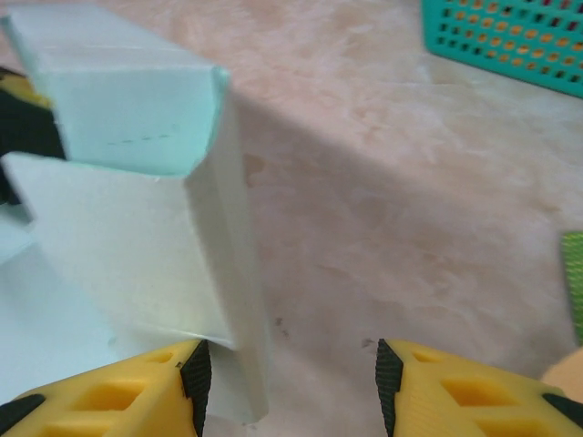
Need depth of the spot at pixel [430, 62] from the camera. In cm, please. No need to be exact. About 32 cm
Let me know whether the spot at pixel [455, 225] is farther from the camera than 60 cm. No
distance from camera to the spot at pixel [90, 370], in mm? About 205 mm
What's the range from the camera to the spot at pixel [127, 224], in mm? About 72 mm
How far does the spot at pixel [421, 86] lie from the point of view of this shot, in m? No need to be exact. About 0.31 m
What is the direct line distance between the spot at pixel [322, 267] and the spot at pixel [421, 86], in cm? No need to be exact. About 19 cm
